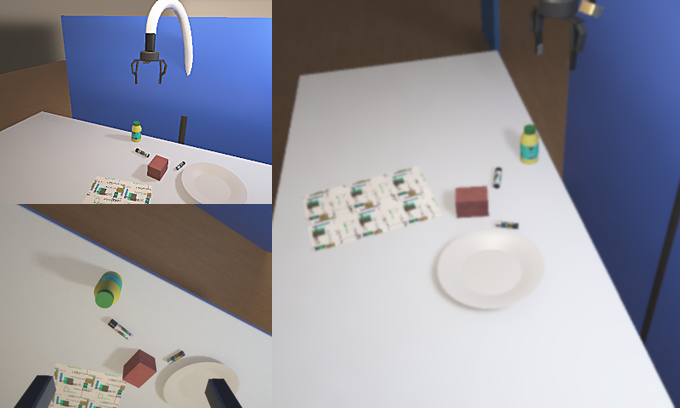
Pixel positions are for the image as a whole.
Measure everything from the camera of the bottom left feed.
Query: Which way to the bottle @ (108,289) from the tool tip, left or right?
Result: Easy: left.
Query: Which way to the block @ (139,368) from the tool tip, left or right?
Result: Easy: right.
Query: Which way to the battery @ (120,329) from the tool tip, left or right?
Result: Easy: left.
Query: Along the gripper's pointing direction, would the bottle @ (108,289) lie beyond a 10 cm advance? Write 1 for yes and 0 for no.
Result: 1
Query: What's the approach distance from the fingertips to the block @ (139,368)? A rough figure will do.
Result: Roughly 0.24 m.
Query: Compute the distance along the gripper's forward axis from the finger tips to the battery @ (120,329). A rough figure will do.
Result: Approx. 0.27 m.
